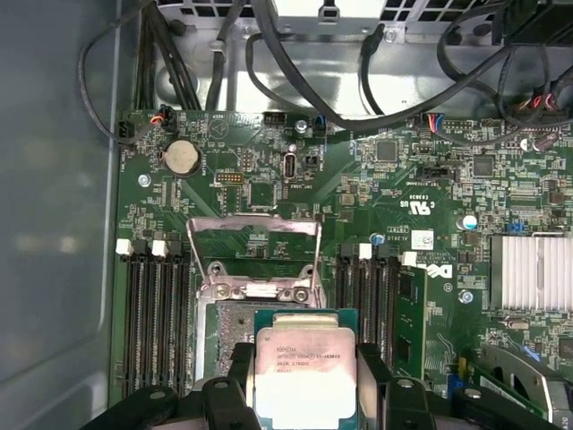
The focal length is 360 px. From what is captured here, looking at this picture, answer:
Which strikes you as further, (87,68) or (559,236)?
(559,236)

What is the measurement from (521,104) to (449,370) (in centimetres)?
16.3

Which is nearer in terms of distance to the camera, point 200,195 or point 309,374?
point 309,374

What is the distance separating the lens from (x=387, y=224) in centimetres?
21.2

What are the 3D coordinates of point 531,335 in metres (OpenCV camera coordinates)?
(0.145, 0.069, 0.207)

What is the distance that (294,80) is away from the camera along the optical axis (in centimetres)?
16.6

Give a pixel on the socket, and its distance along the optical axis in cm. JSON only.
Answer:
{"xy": [228, 328], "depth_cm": 20.8}

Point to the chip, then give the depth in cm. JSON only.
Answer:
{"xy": [304, 357], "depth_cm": 15.0}

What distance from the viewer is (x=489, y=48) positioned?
0.230 meters

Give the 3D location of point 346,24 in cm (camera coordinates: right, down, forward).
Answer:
(2.5, -7.7, 14.0)

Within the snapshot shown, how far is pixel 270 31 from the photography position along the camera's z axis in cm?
15.0

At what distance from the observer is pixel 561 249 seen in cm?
19.6

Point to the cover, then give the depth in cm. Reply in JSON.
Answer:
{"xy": [254, 238], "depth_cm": 21.3}

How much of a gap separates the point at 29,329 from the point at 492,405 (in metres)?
0.175

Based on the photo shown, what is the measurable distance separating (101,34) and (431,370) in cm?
26.3

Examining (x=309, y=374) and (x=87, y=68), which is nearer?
(x=309, y=374)

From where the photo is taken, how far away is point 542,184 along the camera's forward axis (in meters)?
0.210

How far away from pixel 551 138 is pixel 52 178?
10.63 inches

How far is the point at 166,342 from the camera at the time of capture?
0.688ft

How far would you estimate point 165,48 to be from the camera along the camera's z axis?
22.6 cm
